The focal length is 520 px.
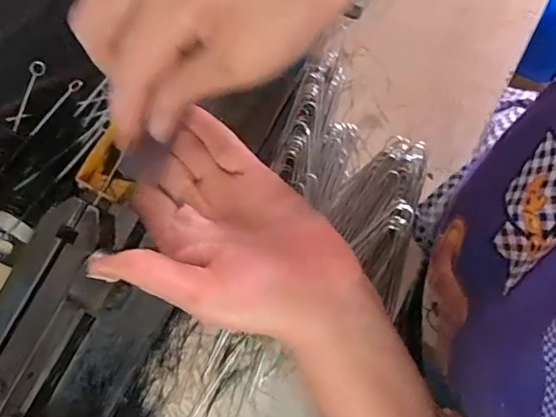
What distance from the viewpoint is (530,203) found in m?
0.27

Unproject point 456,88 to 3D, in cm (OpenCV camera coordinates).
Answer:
(15.4, -10.5, 45.3)

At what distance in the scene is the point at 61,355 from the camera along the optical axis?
0.38m

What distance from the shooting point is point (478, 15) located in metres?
0.44

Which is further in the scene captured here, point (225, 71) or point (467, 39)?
point (467, 39)

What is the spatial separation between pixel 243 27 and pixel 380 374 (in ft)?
0.61

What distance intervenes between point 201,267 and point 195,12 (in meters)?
0.12

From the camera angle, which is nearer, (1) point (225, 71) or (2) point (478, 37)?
(1) point (225, 71)

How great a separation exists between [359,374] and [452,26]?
1.028 feet

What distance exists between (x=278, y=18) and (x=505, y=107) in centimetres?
34.9

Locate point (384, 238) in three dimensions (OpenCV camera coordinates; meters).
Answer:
(0.083, 0.023, 0.417)

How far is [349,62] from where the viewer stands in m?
0.45

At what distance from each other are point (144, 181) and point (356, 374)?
5.99 inches

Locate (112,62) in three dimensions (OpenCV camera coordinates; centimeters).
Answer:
(-7.1, -6.3, 21.7)

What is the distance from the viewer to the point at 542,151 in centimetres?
26.7

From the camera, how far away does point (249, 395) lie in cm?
42.2

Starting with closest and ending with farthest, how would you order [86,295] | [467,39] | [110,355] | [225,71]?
[225,71] < [86,295] < [110,355] < [467,39]

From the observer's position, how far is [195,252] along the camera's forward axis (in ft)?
0.88

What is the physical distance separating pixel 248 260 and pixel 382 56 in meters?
0.27

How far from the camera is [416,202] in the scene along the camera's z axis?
0.43m

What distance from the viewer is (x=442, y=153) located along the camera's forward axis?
0.45 meters

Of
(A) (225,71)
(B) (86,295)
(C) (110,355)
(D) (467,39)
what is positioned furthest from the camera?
(D) (467,39)

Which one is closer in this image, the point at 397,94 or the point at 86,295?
the point at 86,295
